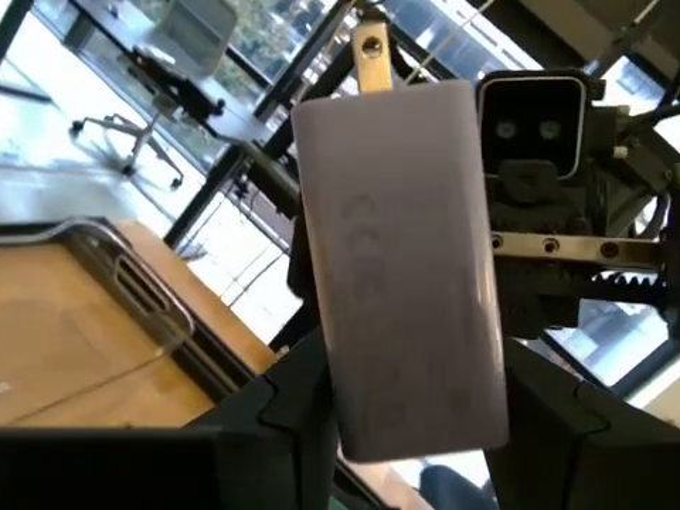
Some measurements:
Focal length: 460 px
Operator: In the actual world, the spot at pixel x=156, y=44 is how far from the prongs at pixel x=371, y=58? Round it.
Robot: 8 feet
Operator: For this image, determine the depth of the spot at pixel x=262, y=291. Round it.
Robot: 9 feet
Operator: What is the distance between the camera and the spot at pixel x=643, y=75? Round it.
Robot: 9 feet
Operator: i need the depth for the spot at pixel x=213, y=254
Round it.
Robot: 9 feet
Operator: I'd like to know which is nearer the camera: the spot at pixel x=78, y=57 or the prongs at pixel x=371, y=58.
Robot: the prongs at pixel x=371, y=58
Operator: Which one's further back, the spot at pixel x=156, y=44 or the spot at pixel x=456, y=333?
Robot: the spot at pixel x=156, y=44
